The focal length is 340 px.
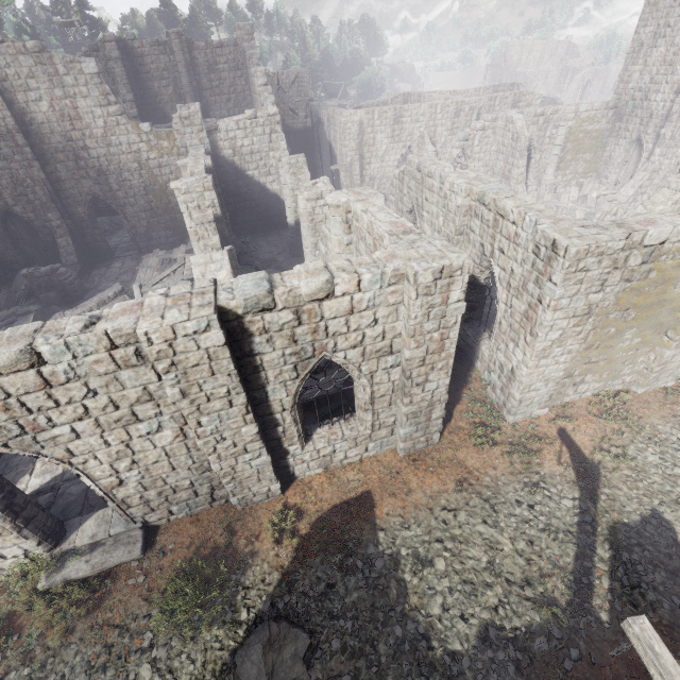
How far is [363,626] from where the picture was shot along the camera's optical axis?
24.0 ft

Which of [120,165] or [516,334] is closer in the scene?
[516,334]

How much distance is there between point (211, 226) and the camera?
14078 mm

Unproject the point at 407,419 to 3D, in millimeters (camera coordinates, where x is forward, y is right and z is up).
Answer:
(9359, 1857, -2179)

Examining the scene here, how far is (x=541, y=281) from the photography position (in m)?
8.41

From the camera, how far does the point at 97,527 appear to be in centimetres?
909

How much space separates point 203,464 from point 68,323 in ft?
15.0

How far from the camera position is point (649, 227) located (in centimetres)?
780

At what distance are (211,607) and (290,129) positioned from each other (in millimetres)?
40377

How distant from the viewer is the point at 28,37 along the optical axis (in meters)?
42.2

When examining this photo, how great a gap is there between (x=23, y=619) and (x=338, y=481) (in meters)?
8.00

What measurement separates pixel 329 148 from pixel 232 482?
29.6 metres

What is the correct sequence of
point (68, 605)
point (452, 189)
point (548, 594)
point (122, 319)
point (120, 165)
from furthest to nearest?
point (120, 165)
point (452, 189)
point (68, 605)
point (548, 594)
point (122, 319)

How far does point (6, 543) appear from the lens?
26.5 ft

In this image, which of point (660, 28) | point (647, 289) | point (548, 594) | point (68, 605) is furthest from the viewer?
point (660, 28)

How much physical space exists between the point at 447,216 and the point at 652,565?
11.2m

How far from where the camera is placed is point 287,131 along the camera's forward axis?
1428 inches

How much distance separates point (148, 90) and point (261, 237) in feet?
48.7

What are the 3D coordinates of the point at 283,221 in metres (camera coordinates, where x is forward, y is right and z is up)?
(25.31, -4.23, 8.82)

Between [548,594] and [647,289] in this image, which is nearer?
[548,594]

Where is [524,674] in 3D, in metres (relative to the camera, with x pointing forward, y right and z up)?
(6.51, 3.53, -6.40)

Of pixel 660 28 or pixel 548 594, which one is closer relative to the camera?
pixel 548 594

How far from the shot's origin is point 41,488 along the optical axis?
33.5 feet
